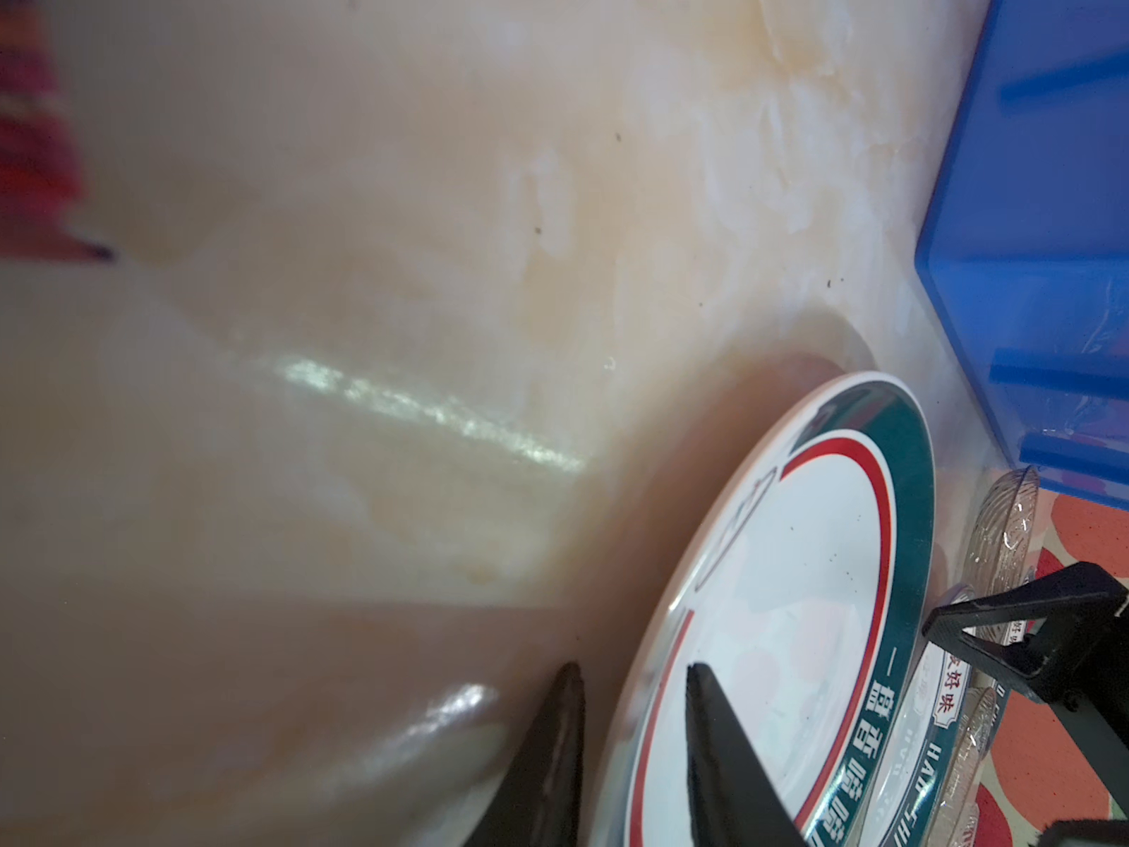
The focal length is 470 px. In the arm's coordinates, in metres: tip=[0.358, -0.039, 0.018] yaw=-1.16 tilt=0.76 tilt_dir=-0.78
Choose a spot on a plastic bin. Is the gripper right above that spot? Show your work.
Plastic bin: pixel (1123, 236)
Where the gripper would land: (631, 688)
Gap right in the picture ≈ 0.146 m
Gap up in the picture ≈ 0.088 m
Picture right, in the arm's axes = (cos(yaw), sin(yaw)) = (cos(-1.16), sin(-1.16)) = (0.399, -0.917)
Picture up, in the arm's axes = (-sin(yaw), cos(yaw)) = (0.917, 0.399)
Move = gap right × picture right + gap up × picture up = 0.146 × (0.399, -0.917) + 0.088 × (0.917, 0.399) = (0.139, -0.099) m
New position = tip + move = (0.358, -0.039) + (0.139, -0.099) = (0.497, -0.138) m
Distance to move = √(0.139² + (-0.099)²) = 0.171 m
Lined up (within 0.02 m)? 0.171 ≥ 0.02, so no
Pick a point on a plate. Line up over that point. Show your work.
Plate: pixel (794, 598)
Where the gripper would land: (631, 688)
Gap right in the picture ≈ 0.072 m
Gap up in the picture ≈ -0.014 m, ignoring height (the point only appears above the landing spot because of the viewpoint)
Picture right, in the arm's axes = (cos(yaw), sin(yaw)) = (cos(-1.16), sin(-1.16)) = (0.399, -0.917)
Picture up, in the arm's axes = (-sin(yaw), cos(yaw)) = (0.917, 0.399)
Move = gap right × picture right + gap up × picture up = 0.072 × (0.399, -0.917) + (-0.014) × (0.917, 0.399) = (0.016, -0.072) m
New position = tip + move = (0.358, -0.039) + (0.016, -0.072) = (0.374, -0.111) m
Distance to move = √(0.016² + (-0.072)²) = 0.074 m
Lined up before moving (within 0.02 m)? 0.074 ≥ 0.02, so no
